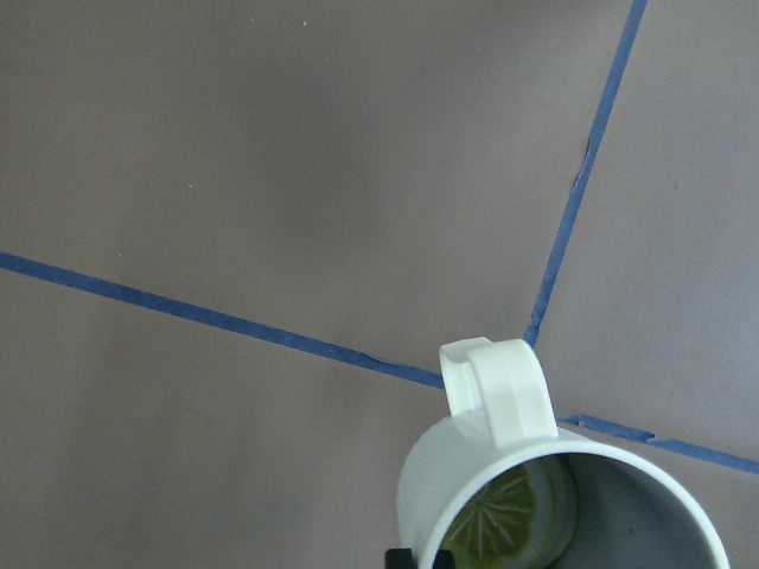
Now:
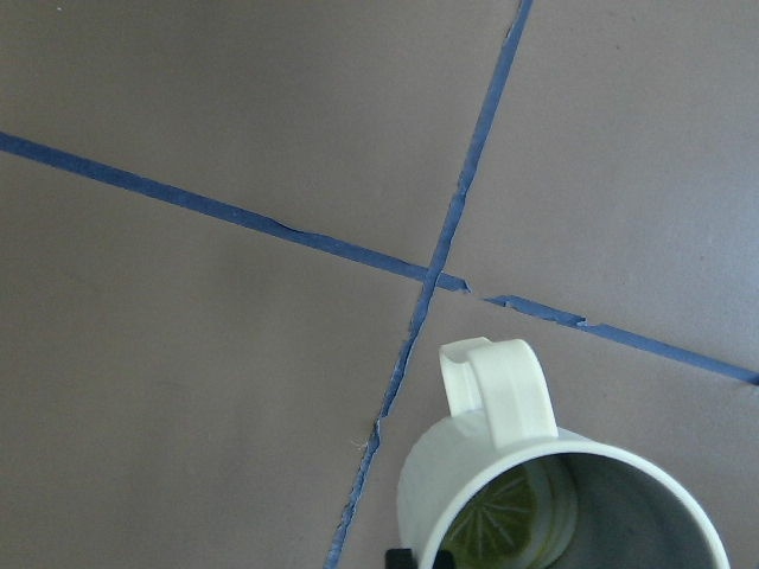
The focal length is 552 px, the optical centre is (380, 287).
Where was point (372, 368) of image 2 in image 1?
hidden
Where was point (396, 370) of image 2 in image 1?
hidden
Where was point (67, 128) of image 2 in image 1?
[191, 283]
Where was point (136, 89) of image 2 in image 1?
[251, 248]
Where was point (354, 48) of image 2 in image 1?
[438, 202]
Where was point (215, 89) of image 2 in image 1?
[317, 244]
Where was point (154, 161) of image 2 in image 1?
[264, 308]
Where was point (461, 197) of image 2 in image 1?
[535, 327]
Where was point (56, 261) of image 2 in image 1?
[177, 398]
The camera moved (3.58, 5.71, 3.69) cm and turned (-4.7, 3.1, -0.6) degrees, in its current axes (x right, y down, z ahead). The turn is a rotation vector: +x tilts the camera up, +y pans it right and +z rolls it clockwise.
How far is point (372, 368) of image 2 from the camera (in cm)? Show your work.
In image 1: hidden, so can't triangulate
Depth by eye ≈ 37.6 cm
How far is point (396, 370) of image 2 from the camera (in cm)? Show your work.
In image 1: hidden, so can't triangulate
Depth by eye ≈ 38.0 cm
